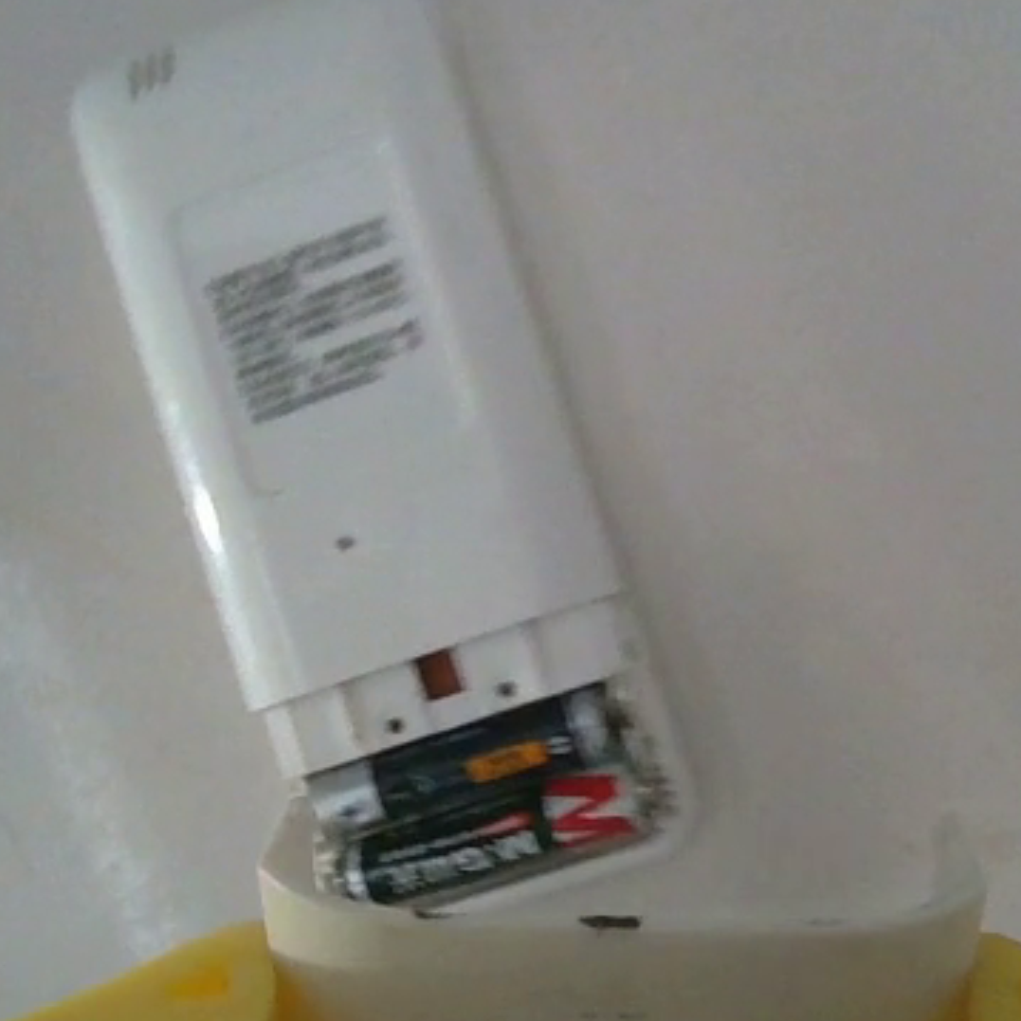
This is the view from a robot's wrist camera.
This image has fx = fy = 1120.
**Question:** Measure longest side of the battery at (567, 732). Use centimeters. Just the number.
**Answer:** 4

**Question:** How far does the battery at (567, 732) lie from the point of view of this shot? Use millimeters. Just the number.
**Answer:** 148

